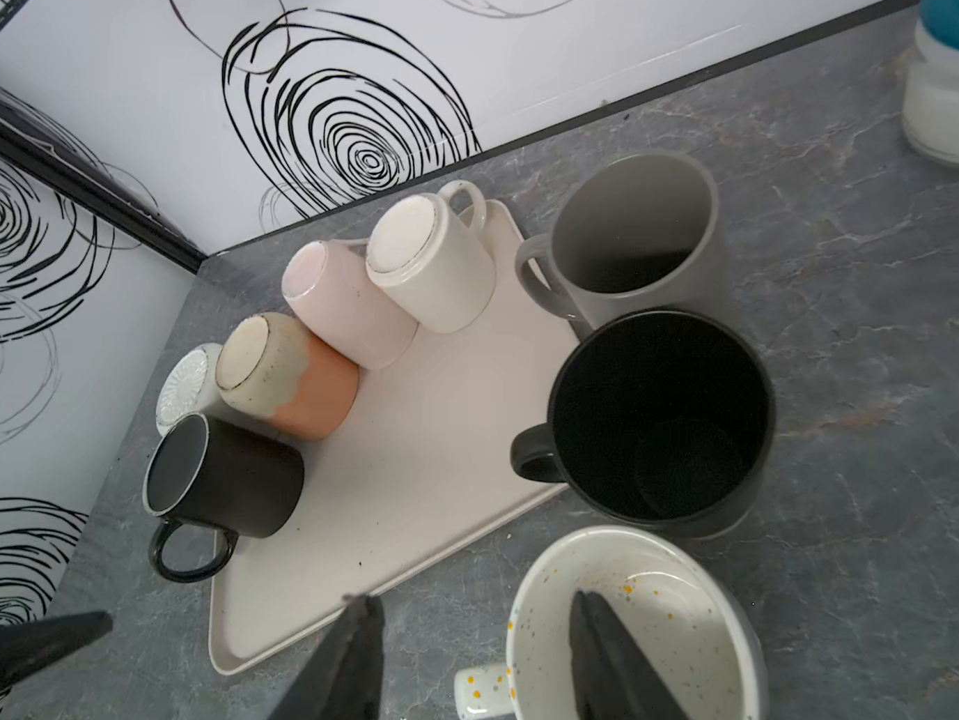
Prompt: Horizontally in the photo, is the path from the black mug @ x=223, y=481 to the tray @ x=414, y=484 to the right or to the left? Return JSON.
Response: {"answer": "right"}

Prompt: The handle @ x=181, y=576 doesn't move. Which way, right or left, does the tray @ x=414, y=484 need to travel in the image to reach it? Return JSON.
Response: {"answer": "left"}

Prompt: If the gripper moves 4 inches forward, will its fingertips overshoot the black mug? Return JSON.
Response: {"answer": false}

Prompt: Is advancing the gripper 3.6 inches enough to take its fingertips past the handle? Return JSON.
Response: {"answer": false}

